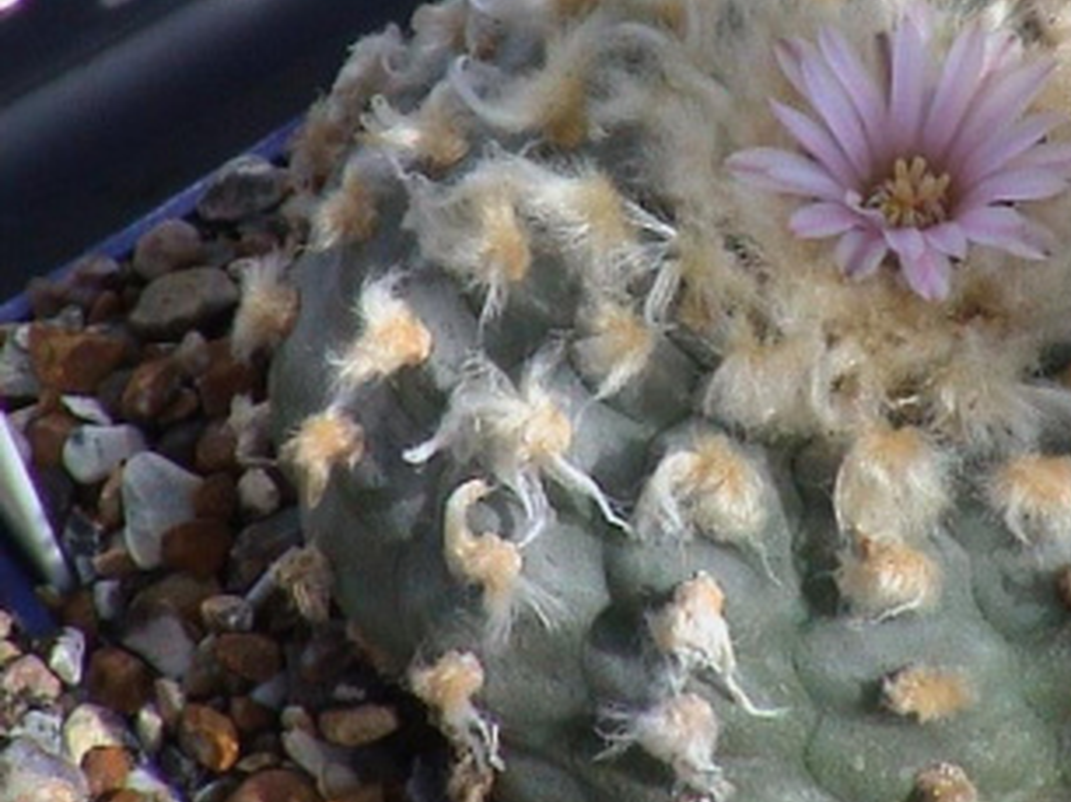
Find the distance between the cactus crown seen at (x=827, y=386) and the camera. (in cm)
Looks like 23.6 centimeters.
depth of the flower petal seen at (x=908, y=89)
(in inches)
Depth: 9.4 inches.
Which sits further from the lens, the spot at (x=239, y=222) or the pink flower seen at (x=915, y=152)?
The spot at (x=239, y=222), I'd say.
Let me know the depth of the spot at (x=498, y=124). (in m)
That's 0.251 meters.
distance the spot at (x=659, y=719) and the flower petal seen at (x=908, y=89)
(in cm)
Looks like 4.6 centimeters.
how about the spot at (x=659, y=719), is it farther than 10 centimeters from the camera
yes
